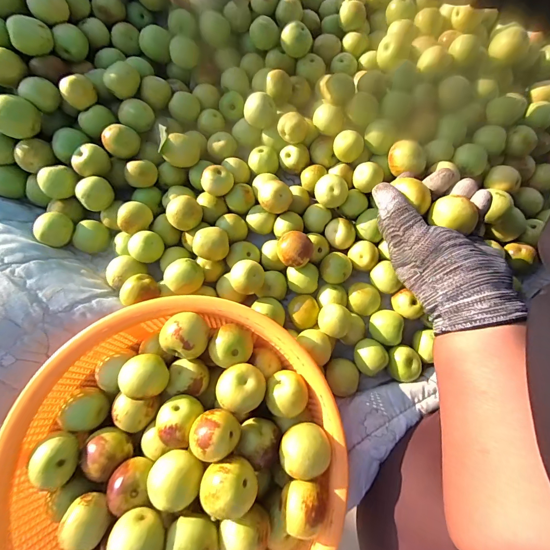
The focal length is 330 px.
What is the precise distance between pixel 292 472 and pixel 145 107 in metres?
0.40

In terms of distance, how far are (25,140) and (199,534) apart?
40.8 cm

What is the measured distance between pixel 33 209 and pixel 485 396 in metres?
0.48

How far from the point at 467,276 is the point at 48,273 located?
37.7cm

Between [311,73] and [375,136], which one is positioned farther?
[311,73]

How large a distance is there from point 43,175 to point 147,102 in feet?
0.46

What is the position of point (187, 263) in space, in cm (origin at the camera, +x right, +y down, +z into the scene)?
(-8.7, -1.3, 34.6)

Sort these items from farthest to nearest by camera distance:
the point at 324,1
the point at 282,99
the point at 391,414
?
1. the point at 324,1
2. the point at 282,99
3. the point at 391,414

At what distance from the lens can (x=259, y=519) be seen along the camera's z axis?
269 millimetres

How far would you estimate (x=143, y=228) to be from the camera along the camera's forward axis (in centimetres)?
37.0

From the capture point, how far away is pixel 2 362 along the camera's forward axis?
1.005ft

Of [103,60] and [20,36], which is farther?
[103,60]

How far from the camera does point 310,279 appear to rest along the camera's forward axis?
0.36 metres

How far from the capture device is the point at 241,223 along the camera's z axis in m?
0.38

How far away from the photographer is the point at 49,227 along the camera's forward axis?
35.9 centimetres

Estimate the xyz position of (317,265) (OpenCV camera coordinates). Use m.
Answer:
(0.049, -0.013, 0.375)

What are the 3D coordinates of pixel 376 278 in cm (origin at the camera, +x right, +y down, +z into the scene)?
(11.3, 0.2, 36.4)

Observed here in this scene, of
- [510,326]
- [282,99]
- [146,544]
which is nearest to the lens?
[510,326]

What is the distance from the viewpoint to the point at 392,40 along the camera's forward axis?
37.0 cm

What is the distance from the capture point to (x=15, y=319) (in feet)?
1.02

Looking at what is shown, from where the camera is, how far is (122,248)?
1.230ft

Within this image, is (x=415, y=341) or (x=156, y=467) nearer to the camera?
(x=156, y=467)

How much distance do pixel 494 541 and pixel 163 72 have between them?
21.22 inches
